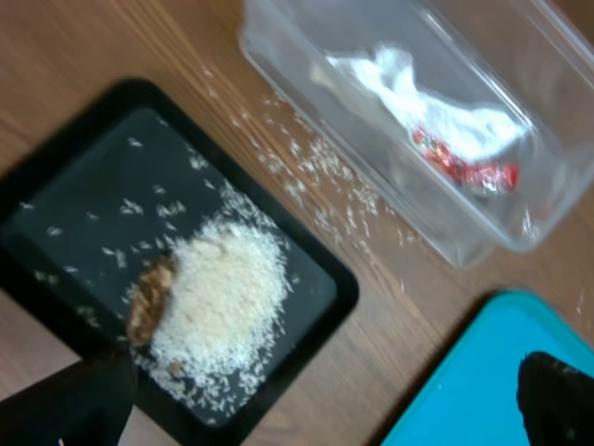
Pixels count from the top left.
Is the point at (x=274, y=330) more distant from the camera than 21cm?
yes
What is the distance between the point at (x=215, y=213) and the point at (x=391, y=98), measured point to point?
18.4cm
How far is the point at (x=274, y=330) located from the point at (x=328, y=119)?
20.2cm
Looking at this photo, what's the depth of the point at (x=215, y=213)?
36.7cm
